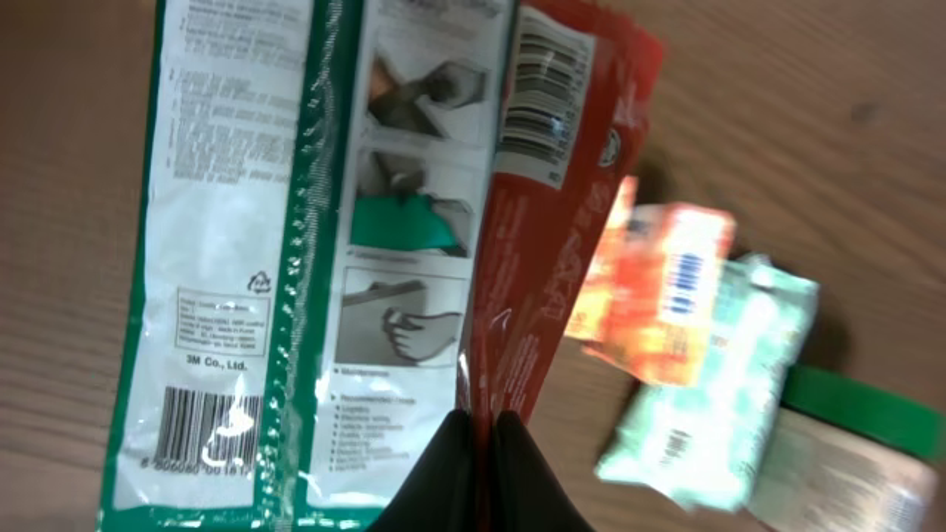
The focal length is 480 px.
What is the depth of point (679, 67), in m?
0.245
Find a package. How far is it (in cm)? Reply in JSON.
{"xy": [685, 451], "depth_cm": 23.9}
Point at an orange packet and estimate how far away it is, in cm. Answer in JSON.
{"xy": [668, 271], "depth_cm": 19.1}
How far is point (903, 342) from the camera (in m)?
0.304
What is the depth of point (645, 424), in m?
0.233
